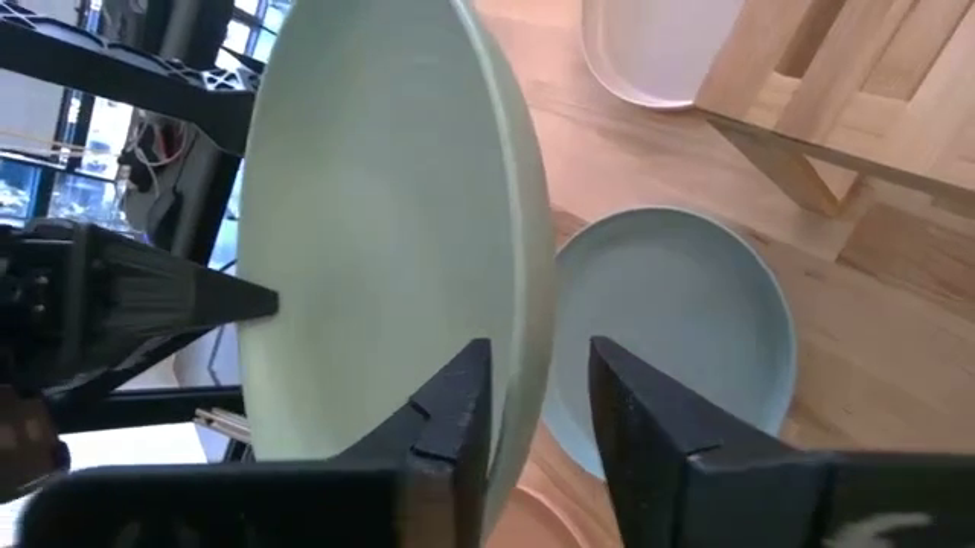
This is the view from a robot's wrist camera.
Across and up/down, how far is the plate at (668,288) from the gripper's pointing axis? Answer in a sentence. Aligning the claw with the plate at (668,288) in the gripper's frame takes 4.1 inches to the right and 2.7 inches down.
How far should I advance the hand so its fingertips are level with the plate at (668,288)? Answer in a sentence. Counting only the direction the gripper points, the plate at (668,288) is ahead of the jaw tips by 8.4 inches.
